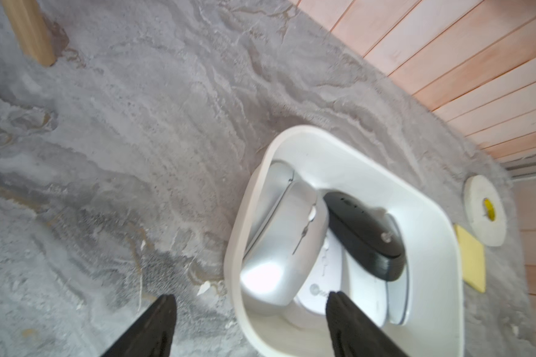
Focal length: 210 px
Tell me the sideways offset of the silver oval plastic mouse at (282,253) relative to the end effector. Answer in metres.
0.024 metres to the right

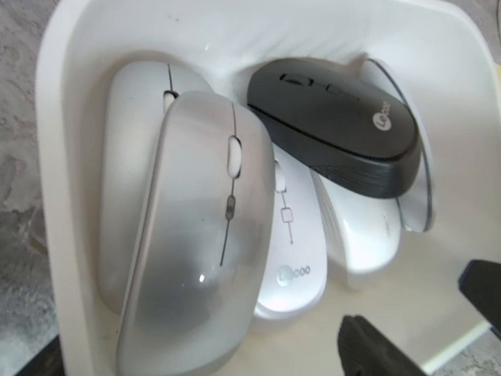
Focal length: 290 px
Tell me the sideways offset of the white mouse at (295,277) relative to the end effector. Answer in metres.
0.036 metres to the right

